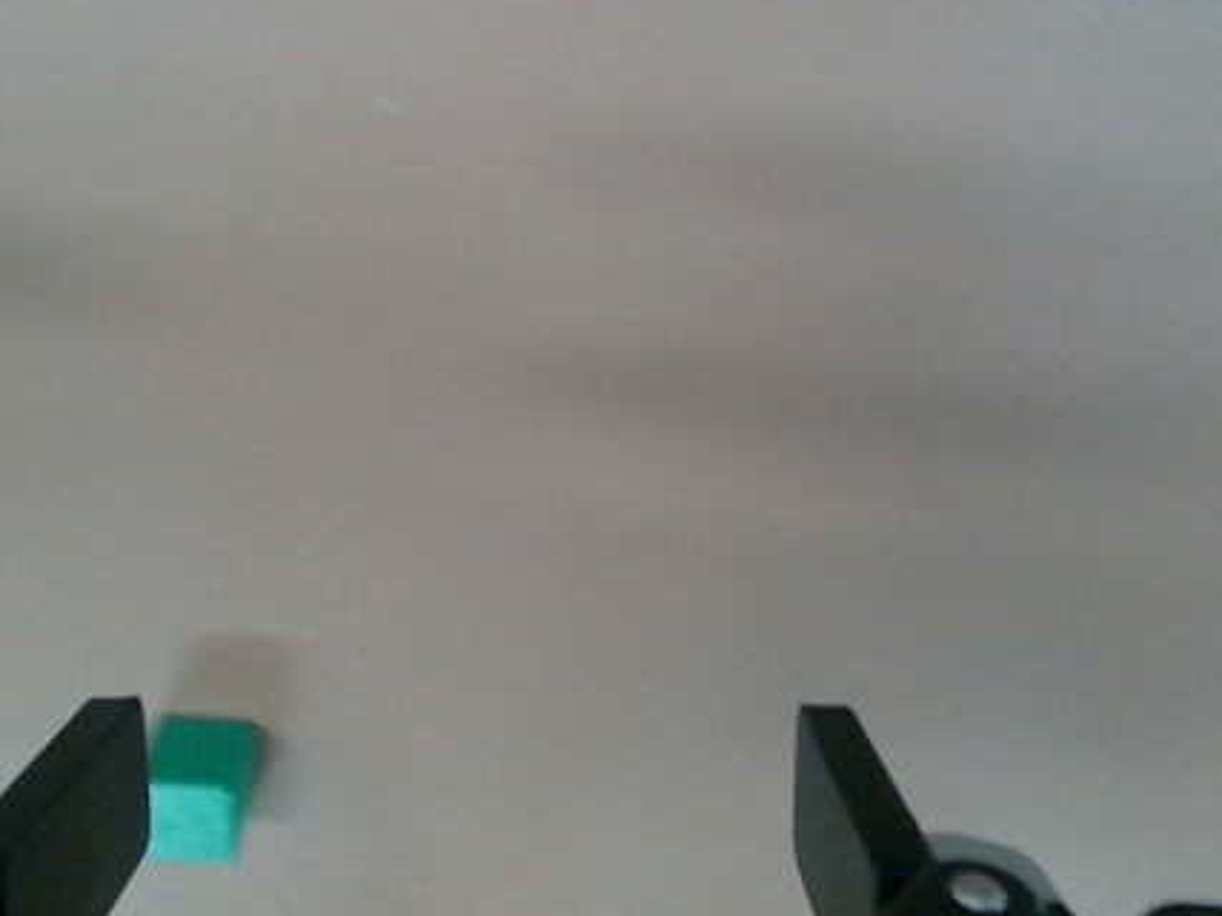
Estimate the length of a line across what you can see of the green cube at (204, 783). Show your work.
Real size ≈ 6.8 cm
Endpoints: (197, 863), (210, 718)
Size in the image = √((210 − 197)² + (863 − 718)²) = 146 px
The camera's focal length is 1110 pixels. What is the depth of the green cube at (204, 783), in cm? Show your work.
Distance from the camera = focal length × real size ÷ size in the image = 1110 × 6.8 ÷ 146 = 51.7 cm
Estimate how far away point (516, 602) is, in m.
0.553
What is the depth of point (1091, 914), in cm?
63.7
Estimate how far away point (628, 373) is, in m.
0.512
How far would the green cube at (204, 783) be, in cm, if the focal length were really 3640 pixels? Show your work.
Distance from the camera = focal length × real size ÷ size in the image = 3640 × 6.8 ÷ 146 = 169.5 cm
